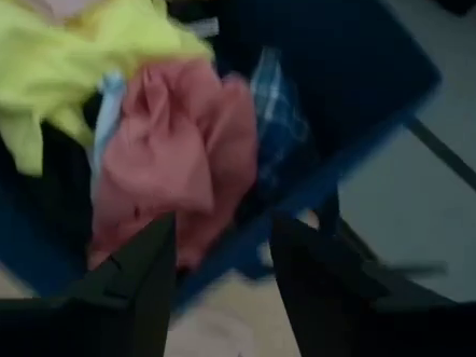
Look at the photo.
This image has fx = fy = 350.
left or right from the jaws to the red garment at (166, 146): left
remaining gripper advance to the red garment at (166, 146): 13.4 centimetres
